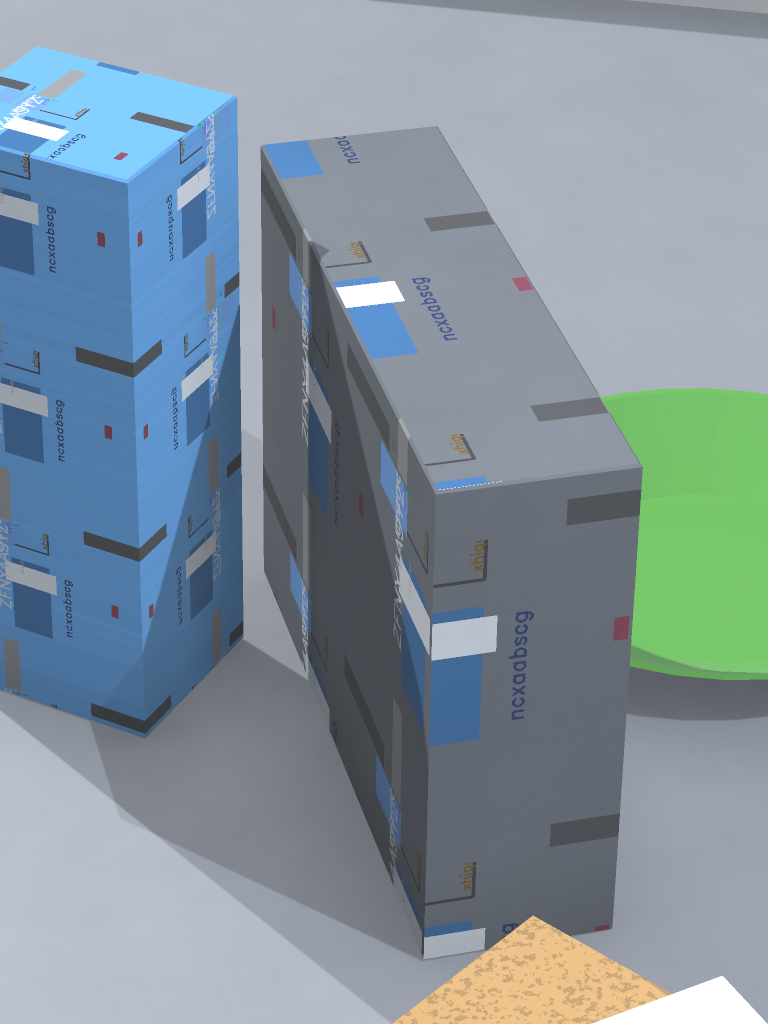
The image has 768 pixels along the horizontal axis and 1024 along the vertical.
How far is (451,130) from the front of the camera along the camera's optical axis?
4.758 ft

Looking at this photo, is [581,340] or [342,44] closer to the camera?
[581,340]

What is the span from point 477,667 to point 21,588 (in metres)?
0.20

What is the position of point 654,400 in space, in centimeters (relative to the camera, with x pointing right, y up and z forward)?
(9.8, 4.0, 122.1)

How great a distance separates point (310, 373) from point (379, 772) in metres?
0.13

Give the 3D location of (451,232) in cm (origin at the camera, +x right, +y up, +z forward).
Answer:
(2.1, 8.5, 102.8)

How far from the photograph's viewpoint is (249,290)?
1.33 m

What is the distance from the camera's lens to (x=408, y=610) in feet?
3.14

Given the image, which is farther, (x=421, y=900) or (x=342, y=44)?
(x=342, y=44)

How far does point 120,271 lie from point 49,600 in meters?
0.13

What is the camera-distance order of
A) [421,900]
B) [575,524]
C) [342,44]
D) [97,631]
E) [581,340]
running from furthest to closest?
[342,44], [581,340], [97,631], [421,900], [575,524]

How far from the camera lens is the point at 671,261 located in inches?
53.39

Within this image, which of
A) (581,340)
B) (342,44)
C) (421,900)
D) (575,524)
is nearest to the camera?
(575,524)

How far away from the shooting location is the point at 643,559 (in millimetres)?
1170

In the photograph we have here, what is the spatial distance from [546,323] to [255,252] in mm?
391

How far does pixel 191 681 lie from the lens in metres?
1.11

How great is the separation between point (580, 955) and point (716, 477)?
32.3cm

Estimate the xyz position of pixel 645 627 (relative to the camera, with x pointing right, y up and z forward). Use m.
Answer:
(0.088, -0.039, 1.136)

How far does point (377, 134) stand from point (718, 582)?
0.663 feet

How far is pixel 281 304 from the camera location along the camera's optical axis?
3.533ft

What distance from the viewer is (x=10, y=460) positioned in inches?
41.46

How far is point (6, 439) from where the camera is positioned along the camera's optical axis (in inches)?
41.31

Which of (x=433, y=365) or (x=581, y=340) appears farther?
(x=581, y=340)
